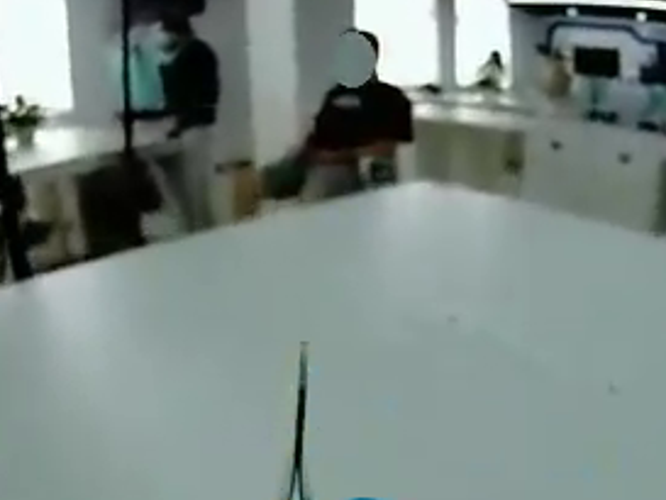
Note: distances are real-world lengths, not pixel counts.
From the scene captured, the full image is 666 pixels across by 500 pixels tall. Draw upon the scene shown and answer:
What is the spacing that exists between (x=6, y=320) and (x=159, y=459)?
1.142 feet

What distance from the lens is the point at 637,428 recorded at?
0.370 m

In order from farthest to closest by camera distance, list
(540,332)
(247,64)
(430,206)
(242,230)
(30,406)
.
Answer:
(247,64) → (430,206) → (242,230) → (540,332) → (30,406)

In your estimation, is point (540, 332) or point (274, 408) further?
point (540, 332)

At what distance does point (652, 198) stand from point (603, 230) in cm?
164.8

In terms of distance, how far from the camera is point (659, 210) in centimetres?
218.5

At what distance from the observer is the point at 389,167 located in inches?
94.79

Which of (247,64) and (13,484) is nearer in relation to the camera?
(13,484)

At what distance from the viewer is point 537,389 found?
43.6 cm

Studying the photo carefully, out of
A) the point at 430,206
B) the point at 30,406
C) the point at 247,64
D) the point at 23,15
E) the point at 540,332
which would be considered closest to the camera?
the point at 30,406

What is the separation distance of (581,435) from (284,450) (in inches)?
9.52

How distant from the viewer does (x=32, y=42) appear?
3329 millimetres

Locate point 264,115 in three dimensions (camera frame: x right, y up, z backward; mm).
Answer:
(-552, 1111, -4146)

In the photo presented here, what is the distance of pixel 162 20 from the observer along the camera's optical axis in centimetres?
167.8

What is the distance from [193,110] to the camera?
7.165 feet

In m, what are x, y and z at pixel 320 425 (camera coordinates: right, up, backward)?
(-0.008, -0.140, -0.396)

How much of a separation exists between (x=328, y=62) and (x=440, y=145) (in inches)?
46.64

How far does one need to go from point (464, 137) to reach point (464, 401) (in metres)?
3.167

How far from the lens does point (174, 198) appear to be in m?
2.273

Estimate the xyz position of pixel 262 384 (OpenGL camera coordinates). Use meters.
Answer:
(-0.062, -0.120, -0.448)

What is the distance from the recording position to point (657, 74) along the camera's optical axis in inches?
173.81

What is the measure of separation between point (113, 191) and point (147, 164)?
0.358m

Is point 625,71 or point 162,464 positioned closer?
point 162,464
